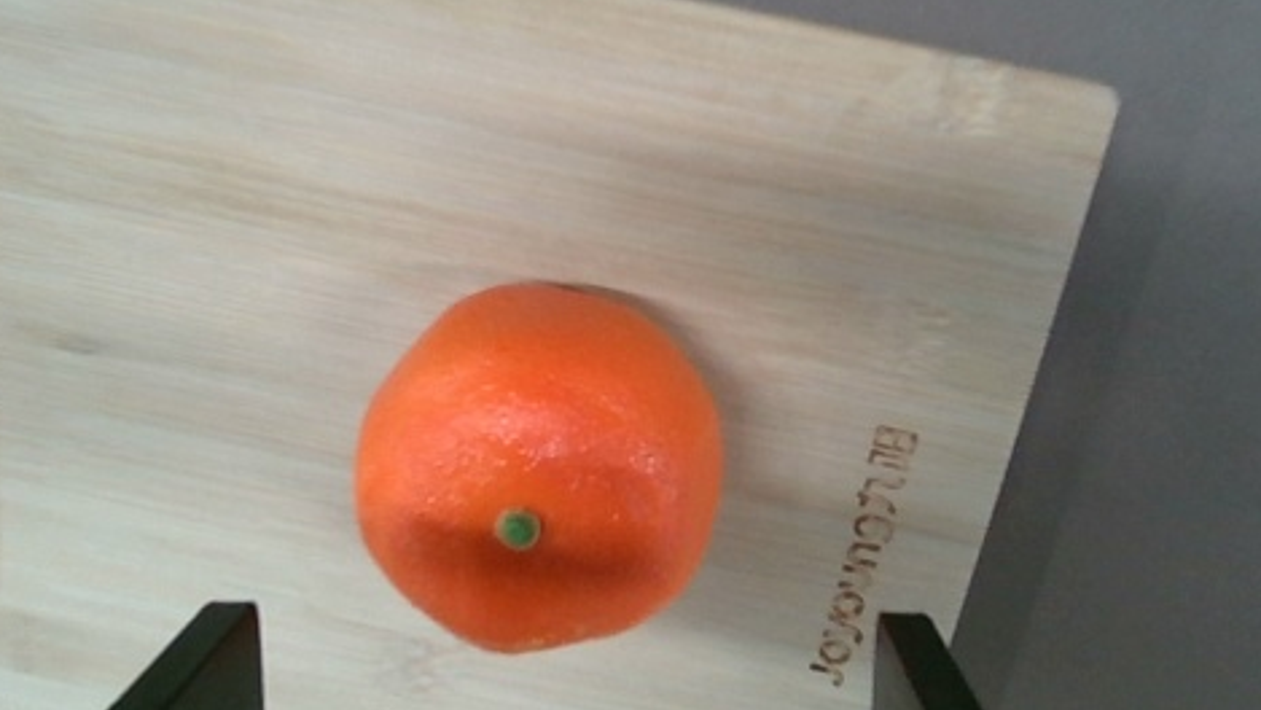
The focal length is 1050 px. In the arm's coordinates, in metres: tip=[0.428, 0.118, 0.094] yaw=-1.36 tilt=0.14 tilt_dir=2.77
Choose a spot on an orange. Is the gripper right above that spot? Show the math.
Orange: at (539, 439)
Where the gripper would land: (593, 571)
Error right in the image ≈ -0.010 m
Error up in the image ≈ 0.027 m
Image right, in the arm's axes = (cos(yaw), sin(yaw)) = (cos(-1.36), sin(-1.36)) = (0.209, -0.978)
Image up, in the arm's axes = (-sin(yaw), cos(yaw)) = (0.978, 0.209)
Move = error right × image right + error up × image up = -0.010 × (0.209, -0.978) + 0.027 × (0.978, 0.209) = (0.024, 0.015) m
New position = tip + move = (0.428, 0.118) + (0.024, 0.015) = (0.452, 0.133) m
Distance to move = √(0.024² + 0.015²) = 0.028 m
Lined up (within 0.02 m)? 0.028 ≥ 0.02, so no
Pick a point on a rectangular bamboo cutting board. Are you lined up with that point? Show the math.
Rectangular bamboo cutting board: at (246, 141)
Where the gripper would land: (593, 571)
Error right in the image ≈ -0.083 m
Error up in the image ≈ 0.078 m
Image right, in the arm's axes = (cos(yaw), sin(yaw)) = (cos(-1.36), sin(-1.36)) = (0.209, -0.978)
Image up, in the arm's axes = (-sin(yaw), cos(yaw)) = (0.978, 0.209)
Move = error right × image right + error up × image up = -0.083 × (0.209, -0.978) + 0.078 × (0.978, 0.209) = (0.059, 0.097) m
New position = tip + move = (0.428, 0.118) + (0.059, 0.097) = (0.487, 0.215) m
Distance to move = √(0.059² + 0.097²) = 0.114 m
Lined up (within 0.02 m)? 0.114 ≥ 0.02, so no
